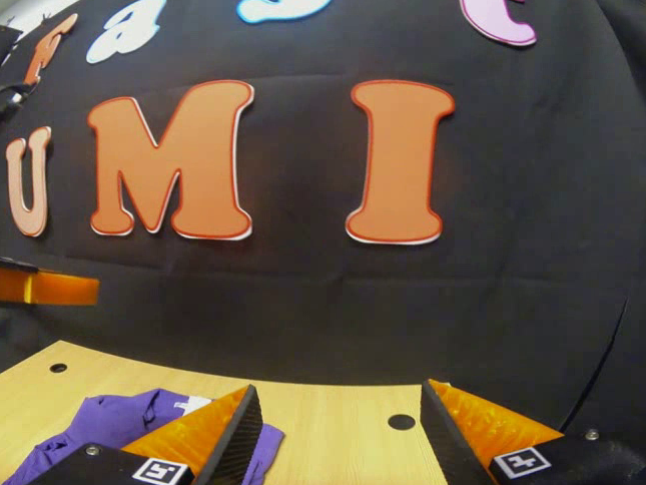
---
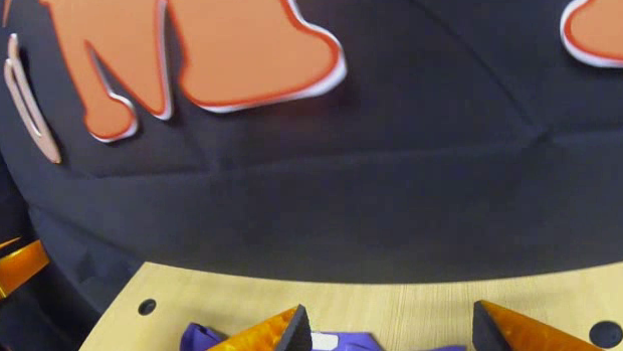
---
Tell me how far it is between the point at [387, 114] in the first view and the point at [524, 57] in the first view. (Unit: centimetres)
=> 32.2
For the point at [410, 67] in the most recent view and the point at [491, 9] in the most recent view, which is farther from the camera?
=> point at [410, 67] in the most recent view
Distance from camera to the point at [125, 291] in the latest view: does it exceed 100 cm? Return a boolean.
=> false
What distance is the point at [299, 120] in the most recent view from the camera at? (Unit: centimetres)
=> 27.7
